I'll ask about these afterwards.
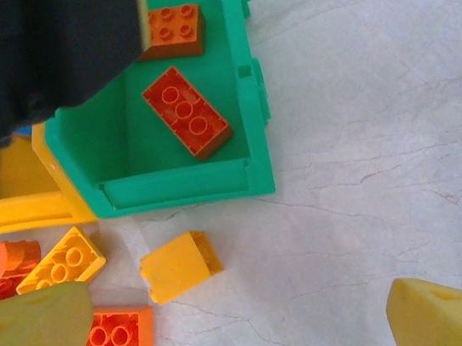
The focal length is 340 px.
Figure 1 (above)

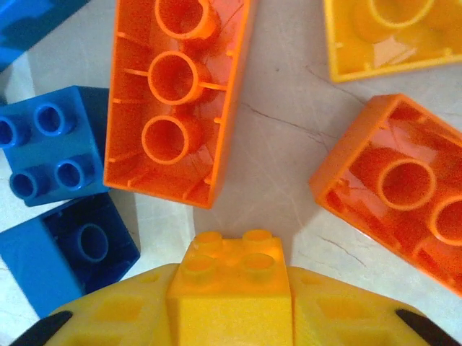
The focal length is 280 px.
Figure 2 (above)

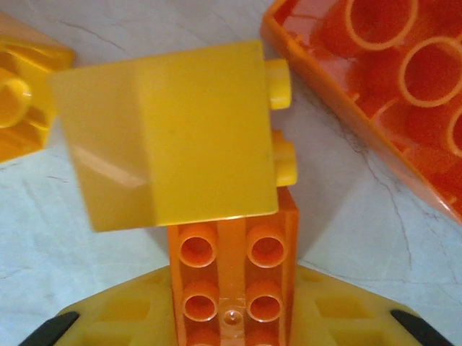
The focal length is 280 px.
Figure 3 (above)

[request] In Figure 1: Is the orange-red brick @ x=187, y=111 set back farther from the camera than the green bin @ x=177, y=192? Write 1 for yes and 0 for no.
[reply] 1
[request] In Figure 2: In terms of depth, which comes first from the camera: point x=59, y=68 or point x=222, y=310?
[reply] Point x=222, y=310
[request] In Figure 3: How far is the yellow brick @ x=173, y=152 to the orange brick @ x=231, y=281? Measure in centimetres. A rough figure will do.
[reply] 4 cm
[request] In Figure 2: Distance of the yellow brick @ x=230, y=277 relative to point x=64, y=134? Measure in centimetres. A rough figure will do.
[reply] 6 cm
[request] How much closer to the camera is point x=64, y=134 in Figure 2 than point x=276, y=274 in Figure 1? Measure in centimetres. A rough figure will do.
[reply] 14 cm
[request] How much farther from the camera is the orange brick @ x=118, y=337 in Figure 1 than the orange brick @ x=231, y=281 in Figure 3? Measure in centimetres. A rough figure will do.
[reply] 15 cm
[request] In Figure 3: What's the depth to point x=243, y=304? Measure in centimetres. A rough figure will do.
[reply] 7 cm
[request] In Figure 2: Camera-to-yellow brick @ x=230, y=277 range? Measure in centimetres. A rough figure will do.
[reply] 7 cm
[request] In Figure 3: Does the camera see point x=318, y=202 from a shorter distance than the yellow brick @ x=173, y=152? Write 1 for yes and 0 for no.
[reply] 0
